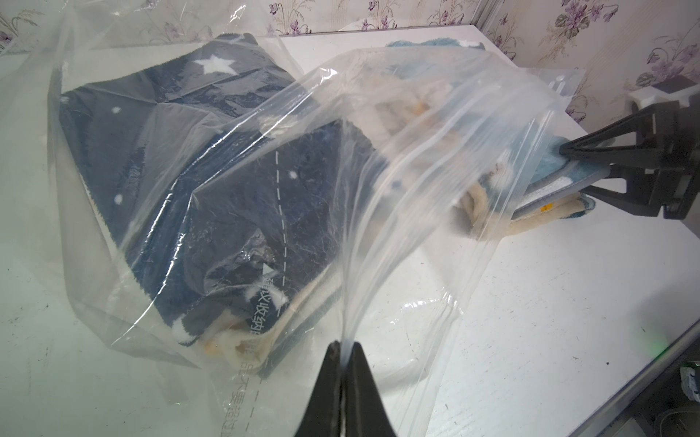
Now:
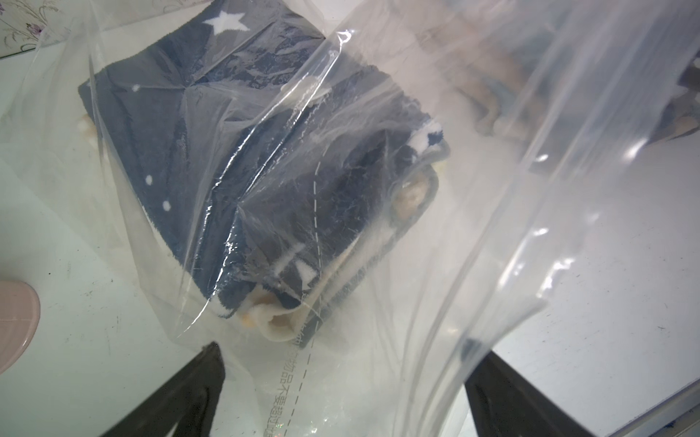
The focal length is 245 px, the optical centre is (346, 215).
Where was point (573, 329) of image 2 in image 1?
[509, 359]
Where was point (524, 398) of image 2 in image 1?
on the gripper
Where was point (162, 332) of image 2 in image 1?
[102, 366]
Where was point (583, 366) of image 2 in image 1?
[518, 394]
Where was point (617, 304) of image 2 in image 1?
[542, 337]
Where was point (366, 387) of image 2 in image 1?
hidden
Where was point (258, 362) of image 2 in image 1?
[212, 399]
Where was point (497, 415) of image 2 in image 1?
on the gripper
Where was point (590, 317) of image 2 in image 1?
[522, 348]
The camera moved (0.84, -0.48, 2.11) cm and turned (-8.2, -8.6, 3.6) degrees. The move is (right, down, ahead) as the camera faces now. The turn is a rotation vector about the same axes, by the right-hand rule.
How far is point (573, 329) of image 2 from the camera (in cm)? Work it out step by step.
Match in image 1: (509, 359)
Lens distortion: small, but non-square pixels can throw off triangulation
Depth ≈ 24.1 cm
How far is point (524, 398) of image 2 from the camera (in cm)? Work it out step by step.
Match in image 1: it moves with the camera, so can't triangulate
Depth ≈ 6.6 cm
